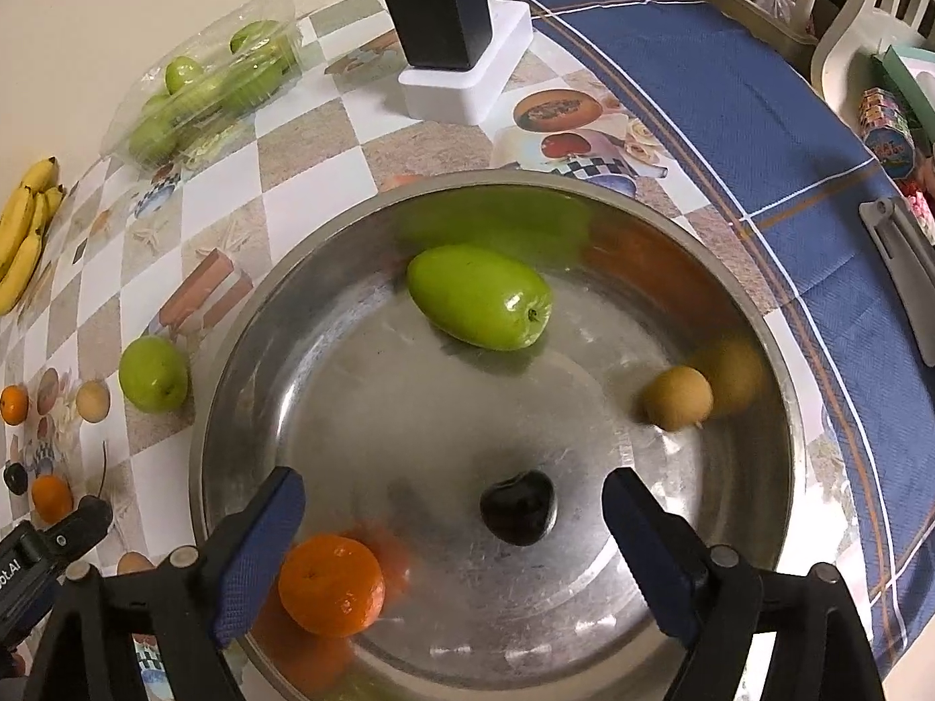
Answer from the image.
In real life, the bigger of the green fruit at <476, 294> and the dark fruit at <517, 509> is the green fruit.
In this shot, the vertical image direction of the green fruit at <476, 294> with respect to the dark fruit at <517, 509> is up.
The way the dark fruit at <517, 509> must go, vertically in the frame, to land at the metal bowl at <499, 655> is down.
